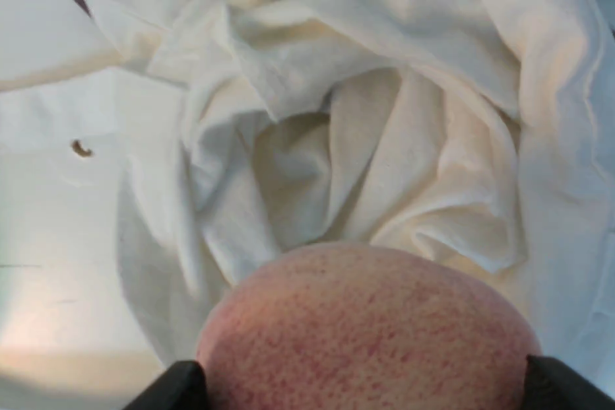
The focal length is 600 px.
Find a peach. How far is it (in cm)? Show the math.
Pixel: (365, 347)
Edge pixels: (198, 359), (524, 359)
Size in the image = 524 - 198 = 326 px
Real size ~ 6.4 cm
Distance from the camera = focal length * real size / size in the image = 600 * 6.4 / 326 = 11.8 cm
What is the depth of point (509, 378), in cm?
11.3
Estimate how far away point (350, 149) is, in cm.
23.1
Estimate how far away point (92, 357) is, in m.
0.268
